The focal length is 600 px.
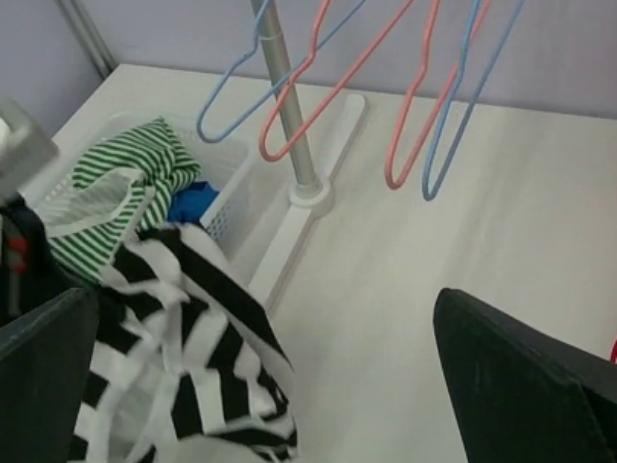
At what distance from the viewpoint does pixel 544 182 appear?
71.7 cm

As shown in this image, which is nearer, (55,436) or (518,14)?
(55,436)

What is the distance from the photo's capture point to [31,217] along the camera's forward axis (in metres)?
0.32

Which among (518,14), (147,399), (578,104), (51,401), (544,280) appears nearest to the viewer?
(51,401)

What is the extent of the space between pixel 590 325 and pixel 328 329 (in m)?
0.26

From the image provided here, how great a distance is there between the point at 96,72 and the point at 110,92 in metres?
0.10

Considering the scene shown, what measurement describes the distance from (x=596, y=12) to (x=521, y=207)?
0.742 ft

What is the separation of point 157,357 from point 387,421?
0.906 feet

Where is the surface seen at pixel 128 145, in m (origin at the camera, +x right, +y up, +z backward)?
(-0.221, 0.106, -0.720)

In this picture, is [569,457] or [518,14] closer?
[569,457]

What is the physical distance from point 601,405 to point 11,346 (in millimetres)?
92

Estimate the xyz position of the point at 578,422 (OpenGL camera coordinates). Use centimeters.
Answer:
(3.7, -2.6, -8.4)

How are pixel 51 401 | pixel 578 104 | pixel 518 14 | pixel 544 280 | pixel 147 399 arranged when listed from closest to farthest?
pixel 51 401, pixel 147 399, pixel 544 280, pixel 518 14, pixel 578 104

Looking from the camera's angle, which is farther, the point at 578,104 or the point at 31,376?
the point at 578,104

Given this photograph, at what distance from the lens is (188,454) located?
594 millimetres

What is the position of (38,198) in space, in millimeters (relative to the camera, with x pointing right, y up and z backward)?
(-344, 42, -739)

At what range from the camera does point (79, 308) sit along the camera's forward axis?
0.438 ft

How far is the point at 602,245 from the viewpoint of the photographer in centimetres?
64.9

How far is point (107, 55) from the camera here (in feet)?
3.55

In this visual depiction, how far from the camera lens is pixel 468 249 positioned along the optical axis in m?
0.68

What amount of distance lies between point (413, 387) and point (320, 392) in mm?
92

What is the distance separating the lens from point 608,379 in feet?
0.30

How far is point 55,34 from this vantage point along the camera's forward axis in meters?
1.00
